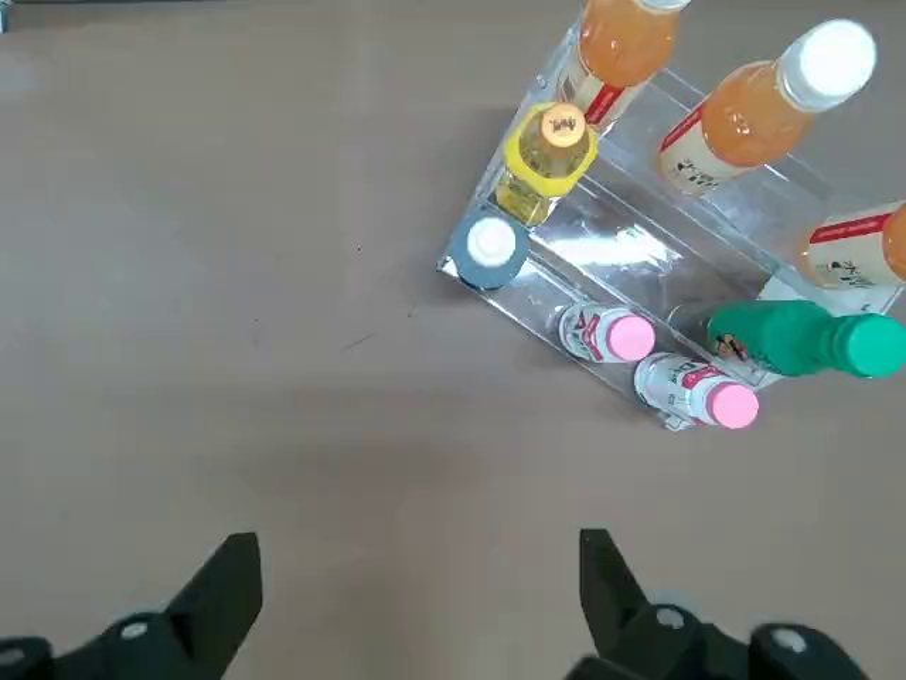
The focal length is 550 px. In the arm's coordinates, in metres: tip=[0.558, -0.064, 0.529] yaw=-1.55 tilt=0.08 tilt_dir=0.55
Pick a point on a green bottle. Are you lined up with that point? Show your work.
Green bottle: at (794, 339)
Where the gripper would land: (467, 366)
Gap right in the image ~ 0.266 m
Gap up in the image ~ 0.040 m
Image right, in the arm's axes = (cos(yaw), sin(yaw)) = (cos(-1.55), sin(-1.55)) = (0.021, -1.000)
Image up, in the arm's axes = (-sin(yaw), cos(yaw)) = (1.000, 0.021)
Move = gap right * image right + gap up * image up = 0.266 * (0.021, -1.000) + 0.040 * (1.000, 0.021) = (0.046, -0.265) m
Target = tip + move = (0.558, -0.064) + (0.046, -0.265) = (0.604, -0.329) m
Distance to move = sqrt(0.046**2 + (-0.265)**2) = 0.269 m
Lined up (within 0.02 m)? 0.269 >= 0.02, so no
